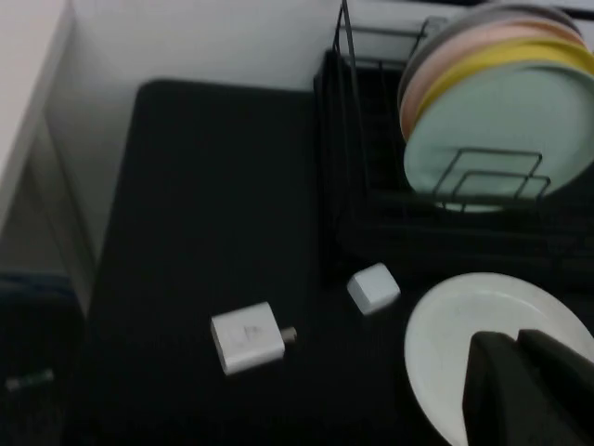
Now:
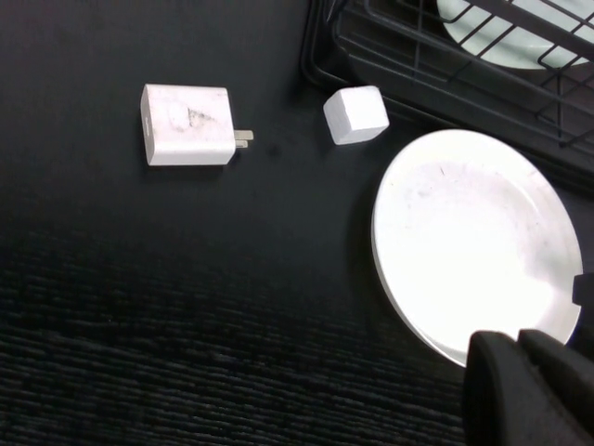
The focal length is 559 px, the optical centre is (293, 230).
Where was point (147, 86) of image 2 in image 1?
[212, 319]
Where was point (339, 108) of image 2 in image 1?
[357, 288]
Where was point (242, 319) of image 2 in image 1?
out of view
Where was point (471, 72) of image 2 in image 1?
[459, 225]
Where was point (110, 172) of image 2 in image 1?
[200, 388]
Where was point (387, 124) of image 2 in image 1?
[398, 289]
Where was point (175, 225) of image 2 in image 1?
[254, 416]
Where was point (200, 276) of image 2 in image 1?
out of view
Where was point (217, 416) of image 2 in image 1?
out of view
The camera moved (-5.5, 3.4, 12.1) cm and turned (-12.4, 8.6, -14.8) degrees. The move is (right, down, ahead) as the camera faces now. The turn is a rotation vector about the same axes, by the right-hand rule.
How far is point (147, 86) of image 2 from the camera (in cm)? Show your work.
In image 1: (212, 319)
Lens distortion: small
With the camera's turn undone = (212, 319) rotated by (12.4, -8.6, 14.8) degrees = (120, 164)
Parallax in y = 164 - 86 = 78 px
Pixels from centre = 164 - 230 = -66 px
Depth = (focal length · move down - pixels from centre · move ahead) / parallax = (559 · 3.4 - (-66) · 12.1) / 78 = (1900.6 - (-798.6)) / 78 = 2699.2 / 78 = 34.6 cm
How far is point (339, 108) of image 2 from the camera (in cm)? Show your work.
In image 1: (357, 288)
Lens distortion: small
With the camera's turn undone = (357, 288) rotated by (12.4, -8.6, 14.8) degrees = (272, 171)
Parallax in x = 272 - 339 = -67 px
Pixels from centre = 272 - 293 = -21 px
Depth = (focal length · move right - pixels from centre · move ahead) / parallax = (559 · (-5.5) - (-21) · 12.1) / (-67) = (-3074.5 - (-254.1)) / (-67) = -2820.4 / (-67) = 42.1 cm
